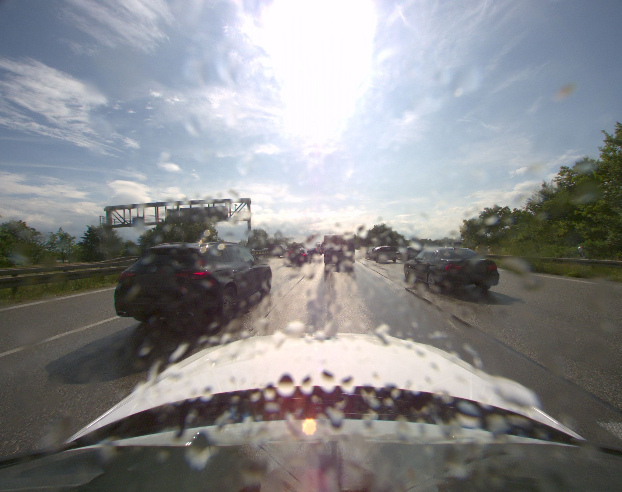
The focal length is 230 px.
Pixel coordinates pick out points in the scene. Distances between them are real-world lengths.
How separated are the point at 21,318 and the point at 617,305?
13.7 meters

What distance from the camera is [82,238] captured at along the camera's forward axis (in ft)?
138

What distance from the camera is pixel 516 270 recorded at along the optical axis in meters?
13.6

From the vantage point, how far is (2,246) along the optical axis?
25596 mm

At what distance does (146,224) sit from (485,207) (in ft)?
145

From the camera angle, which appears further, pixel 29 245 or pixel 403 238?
pixel 403 238

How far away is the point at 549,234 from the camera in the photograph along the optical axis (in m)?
18.4

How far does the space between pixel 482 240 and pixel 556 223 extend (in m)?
11.9

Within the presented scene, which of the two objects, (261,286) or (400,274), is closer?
(261,286)

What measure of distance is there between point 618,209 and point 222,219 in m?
33.9

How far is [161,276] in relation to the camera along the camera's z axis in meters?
3.69

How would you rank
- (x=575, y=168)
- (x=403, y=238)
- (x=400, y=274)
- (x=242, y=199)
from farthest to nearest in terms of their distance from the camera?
(x=403, y=238)
(x=242, y=199)
(x=575, y=168)
(x=400, y=274)

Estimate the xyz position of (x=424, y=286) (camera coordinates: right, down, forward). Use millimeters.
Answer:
(4019, 1508, 8538)

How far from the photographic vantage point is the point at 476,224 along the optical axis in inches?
1166

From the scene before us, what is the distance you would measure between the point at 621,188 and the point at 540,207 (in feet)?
18.8

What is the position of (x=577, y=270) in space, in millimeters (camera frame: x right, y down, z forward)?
(12381, 1183, 10991)

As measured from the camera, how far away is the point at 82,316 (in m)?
5.41

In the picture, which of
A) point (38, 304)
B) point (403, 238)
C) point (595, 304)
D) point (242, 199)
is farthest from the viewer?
point (403, 238)

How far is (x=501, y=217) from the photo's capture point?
3039cm

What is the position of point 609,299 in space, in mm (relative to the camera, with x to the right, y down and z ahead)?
(7815, 1427, 6178)

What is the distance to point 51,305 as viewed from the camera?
6.41 meters

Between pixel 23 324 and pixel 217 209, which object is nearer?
pixel 23 324

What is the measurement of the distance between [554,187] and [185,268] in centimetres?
2537
